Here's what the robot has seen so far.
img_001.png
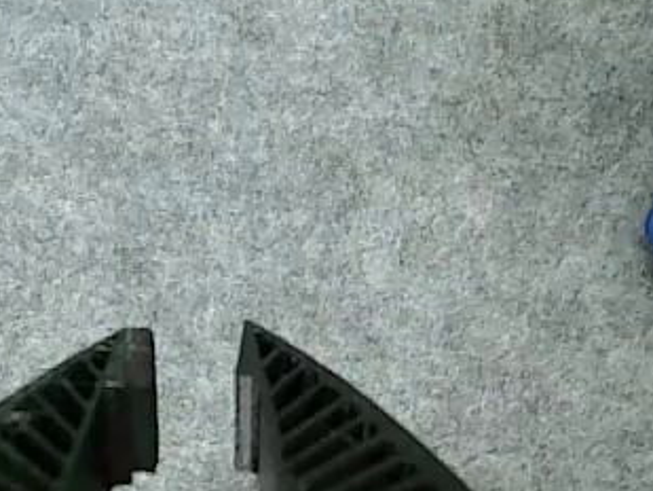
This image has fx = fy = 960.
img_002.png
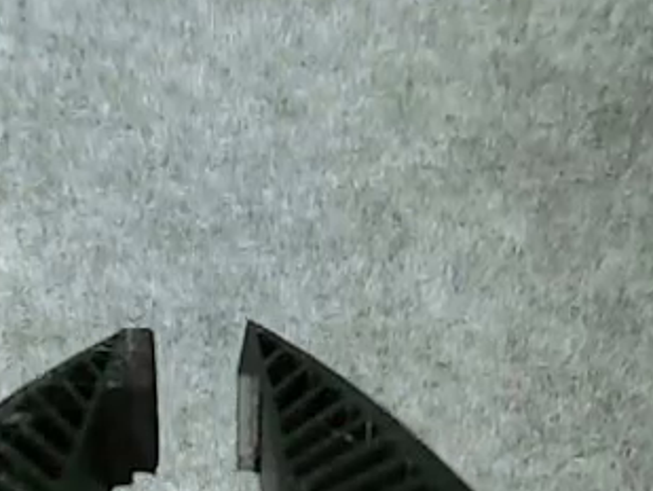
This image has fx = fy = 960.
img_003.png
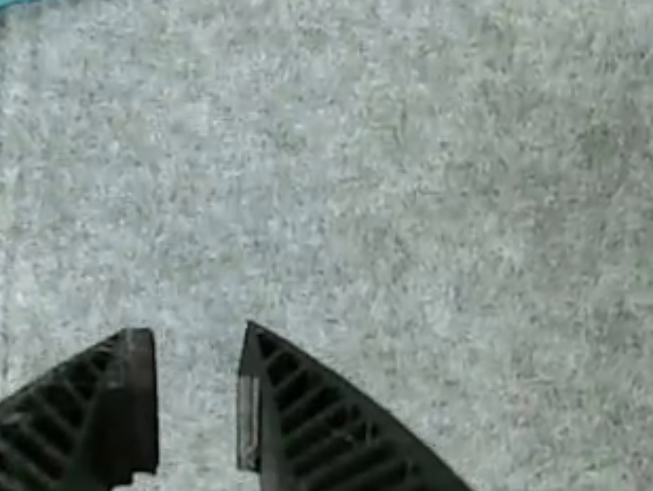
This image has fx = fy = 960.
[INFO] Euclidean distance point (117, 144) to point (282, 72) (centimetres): 5.7
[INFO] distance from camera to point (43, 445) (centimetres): 10.6
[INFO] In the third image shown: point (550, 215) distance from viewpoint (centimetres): 30.8
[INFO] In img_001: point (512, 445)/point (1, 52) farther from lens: point (512, 445)
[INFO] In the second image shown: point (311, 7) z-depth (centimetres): 29.0
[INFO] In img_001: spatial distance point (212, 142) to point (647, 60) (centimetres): 11.6
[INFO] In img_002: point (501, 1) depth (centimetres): 29.5
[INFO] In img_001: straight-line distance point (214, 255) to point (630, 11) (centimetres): 12.6
